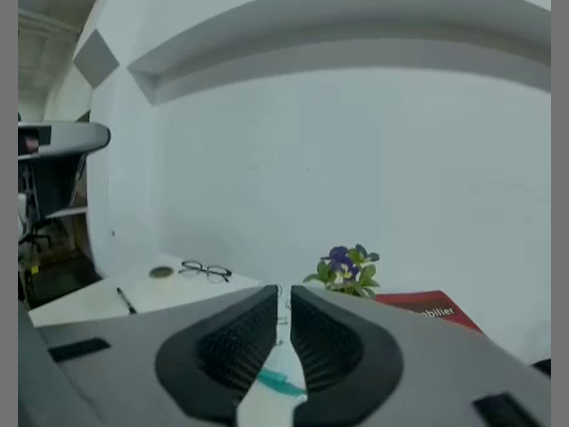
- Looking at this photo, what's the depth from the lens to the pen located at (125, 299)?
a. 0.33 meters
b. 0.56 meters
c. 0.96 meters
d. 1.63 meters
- a
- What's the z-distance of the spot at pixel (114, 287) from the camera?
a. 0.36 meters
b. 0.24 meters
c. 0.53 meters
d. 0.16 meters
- a
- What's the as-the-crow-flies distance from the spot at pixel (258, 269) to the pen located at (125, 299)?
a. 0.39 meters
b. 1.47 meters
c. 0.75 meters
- a
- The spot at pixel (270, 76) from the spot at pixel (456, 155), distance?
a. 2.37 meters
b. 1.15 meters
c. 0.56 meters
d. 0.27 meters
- c
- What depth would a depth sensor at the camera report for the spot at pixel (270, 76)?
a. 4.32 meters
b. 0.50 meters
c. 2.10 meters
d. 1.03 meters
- b
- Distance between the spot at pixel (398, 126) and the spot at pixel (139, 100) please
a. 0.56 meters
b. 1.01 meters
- b
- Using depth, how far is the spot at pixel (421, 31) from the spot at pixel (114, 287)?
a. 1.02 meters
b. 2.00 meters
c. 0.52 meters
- a
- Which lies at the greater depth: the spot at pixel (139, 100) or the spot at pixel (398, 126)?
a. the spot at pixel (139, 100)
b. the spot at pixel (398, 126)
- a
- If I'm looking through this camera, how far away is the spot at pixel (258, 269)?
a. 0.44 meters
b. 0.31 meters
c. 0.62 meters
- c
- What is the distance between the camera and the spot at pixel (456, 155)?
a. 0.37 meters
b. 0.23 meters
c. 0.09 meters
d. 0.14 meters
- a
